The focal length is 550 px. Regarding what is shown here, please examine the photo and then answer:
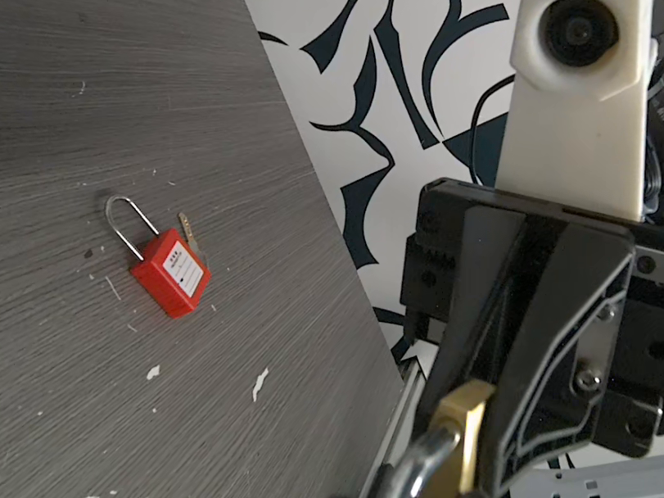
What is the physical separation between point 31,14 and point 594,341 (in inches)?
15.74

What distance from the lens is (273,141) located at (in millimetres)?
642

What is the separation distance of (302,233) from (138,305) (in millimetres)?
265

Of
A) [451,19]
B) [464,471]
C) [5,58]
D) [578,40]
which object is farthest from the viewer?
[451,19]

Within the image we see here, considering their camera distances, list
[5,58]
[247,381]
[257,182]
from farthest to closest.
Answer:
1. [257,182]
2. [247,381]
3. [5,58]

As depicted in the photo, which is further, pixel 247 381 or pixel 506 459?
pixel 247 381

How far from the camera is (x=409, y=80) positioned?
713mm

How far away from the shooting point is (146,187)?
1.414 ft

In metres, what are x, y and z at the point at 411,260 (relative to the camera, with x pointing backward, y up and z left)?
(-0.202, -0.003, -0.031)

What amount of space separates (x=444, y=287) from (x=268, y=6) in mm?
656

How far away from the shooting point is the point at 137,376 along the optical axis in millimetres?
368

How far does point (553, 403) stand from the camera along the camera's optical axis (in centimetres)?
16.5

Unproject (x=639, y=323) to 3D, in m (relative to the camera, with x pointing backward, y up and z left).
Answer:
(-0.166, -0.022, -0.099)

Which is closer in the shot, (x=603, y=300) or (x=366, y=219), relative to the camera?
(x=603, y=300)

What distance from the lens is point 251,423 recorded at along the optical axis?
1.471ft

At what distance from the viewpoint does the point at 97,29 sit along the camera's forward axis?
1.442 feet

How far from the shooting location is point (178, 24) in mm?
543

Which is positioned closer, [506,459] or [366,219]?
[506,459]

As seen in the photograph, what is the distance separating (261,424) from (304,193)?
285 mm

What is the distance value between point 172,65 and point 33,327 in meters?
0.27

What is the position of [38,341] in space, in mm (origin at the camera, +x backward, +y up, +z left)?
(-320, -45, 153)

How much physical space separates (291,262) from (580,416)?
444 millimetres

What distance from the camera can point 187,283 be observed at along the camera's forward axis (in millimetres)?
405
